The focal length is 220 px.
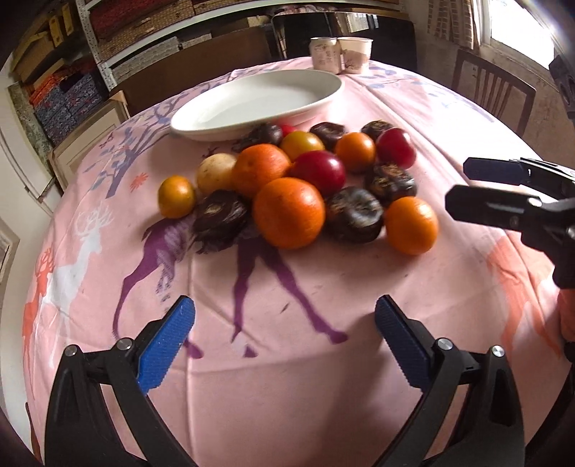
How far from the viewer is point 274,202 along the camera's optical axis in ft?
0.404

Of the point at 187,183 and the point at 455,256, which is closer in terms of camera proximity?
the point at 455,256

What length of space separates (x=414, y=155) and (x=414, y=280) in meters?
0.109

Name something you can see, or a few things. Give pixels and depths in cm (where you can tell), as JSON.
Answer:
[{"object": "wooden chair", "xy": [492, 93]}, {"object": "big orange", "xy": [289, 212], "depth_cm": 12.1}, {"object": "empty white oval plate", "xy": [259, 96], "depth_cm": 32.2}]

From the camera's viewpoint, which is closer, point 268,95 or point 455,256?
point 455,256

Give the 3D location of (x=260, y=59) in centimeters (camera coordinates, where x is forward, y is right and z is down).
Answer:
(87.6, -12.7, -92.9)

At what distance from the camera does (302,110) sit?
194mm

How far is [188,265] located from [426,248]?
163 mm

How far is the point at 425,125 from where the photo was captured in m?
0.214

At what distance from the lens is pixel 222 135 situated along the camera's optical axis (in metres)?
0.208

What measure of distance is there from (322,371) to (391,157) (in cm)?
16.4

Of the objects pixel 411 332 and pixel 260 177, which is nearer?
pixel 411 332

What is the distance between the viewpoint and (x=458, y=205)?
8.2cm

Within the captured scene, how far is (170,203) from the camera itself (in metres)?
0.164

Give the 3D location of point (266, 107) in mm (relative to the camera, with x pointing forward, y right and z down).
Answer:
(282, -26, -187)

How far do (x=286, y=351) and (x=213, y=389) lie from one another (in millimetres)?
48

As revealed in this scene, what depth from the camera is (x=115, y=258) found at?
17.2 centimetres

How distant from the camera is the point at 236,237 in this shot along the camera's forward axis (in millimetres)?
161
